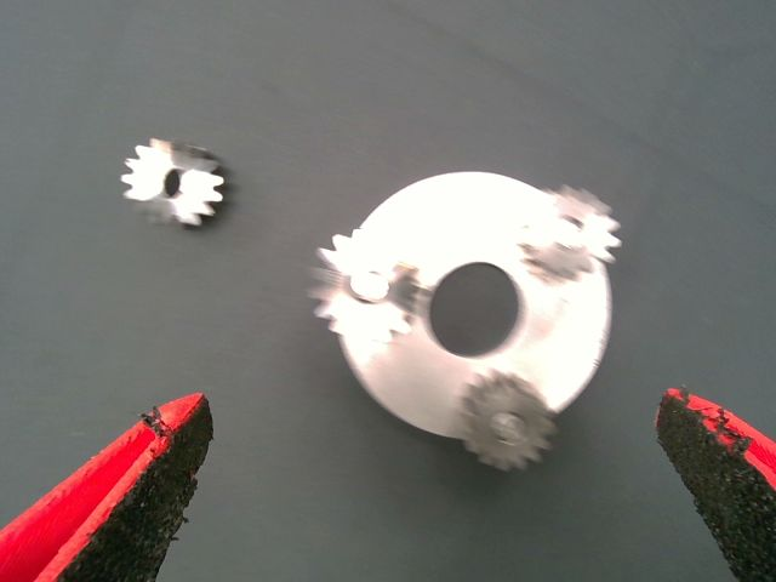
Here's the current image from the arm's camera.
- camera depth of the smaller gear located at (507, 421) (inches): 9
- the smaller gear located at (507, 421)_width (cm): 5
